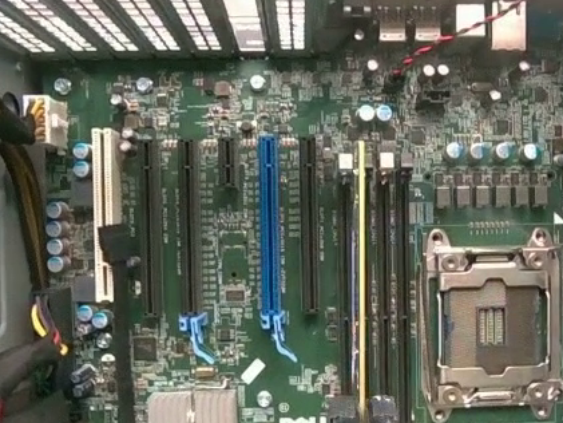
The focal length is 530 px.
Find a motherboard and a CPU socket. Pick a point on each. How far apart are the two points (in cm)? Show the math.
Motherboard: pixel (375, 277), depth ≈ 27.6 cm
CPU socket: pixel (491, 300), depth ≈ 27.8 cm
Difference in the image plane ≈ 6.3 cm
Depth difference = 27.8 − 27.6 = 0.2 cm
Distance = √(difference in the image plane² + depth difference²) = √(6.3² + 0.2²) = 6.3 cm
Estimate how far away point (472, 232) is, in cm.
27.9
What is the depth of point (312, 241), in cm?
26.9
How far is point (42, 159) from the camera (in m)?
0.267
